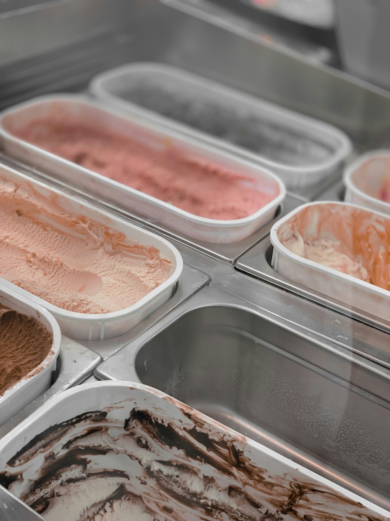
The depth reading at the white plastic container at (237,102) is 1067 millimeters.
